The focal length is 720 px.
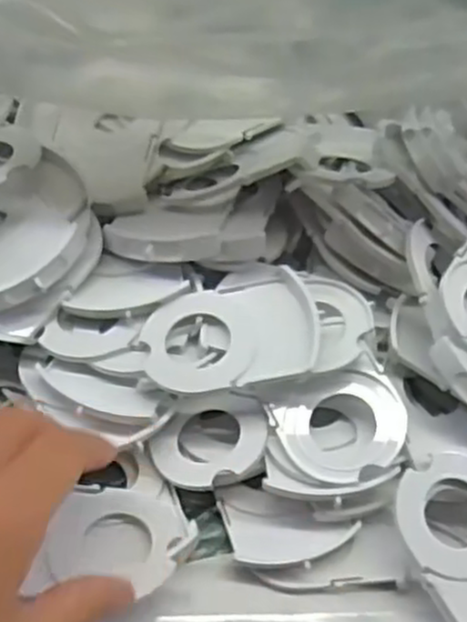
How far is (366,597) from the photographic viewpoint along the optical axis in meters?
0.305

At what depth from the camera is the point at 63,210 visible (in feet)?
1.119

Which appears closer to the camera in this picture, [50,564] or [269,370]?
[50,564]

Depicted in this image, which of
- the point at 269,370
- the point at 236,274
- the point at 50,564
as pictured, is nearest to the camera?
the point at 50,564

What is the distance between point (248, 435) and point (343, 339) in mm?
61

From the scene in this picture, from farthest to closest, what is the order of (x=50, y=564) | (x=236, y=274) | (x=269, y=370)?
(x=236, y=274), (x=269, y=370), (x=50, y=564)

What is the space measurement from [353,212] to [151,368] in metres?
0.119

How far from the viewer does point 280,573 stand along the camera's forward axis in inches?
12.00

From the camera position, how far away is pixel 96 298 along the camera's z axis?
1.141 ft

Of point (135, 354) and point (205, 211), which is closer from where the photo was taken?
point (135, 354)

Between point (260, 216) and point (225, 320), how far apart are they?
2.36 inches

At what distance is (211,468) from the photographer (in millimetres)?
314

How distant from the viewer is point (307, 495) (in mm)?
306

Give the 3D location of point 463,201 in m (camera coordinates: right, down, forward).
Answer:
(0.110, -0.052, 0.352)

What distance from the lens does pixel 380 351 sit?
343mm

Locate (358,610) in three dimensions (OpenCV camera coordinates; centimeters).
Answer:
(5.4, 13.0, 30.3)

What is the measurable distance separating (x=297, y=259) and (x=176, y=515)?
149 millimetres

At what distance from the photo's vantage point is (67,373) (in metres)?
0.330

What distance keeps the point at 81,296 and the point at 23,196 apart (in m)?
0.052

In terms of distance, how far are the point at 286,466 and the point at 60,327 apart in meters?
0.123

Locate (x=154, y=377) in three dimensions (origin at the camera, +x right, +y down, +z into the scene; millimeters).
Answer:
(-35, 30, 317)

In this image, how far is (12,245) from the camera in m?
0.336

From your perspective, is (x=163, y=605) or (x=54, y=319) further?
(x=54, y=319)
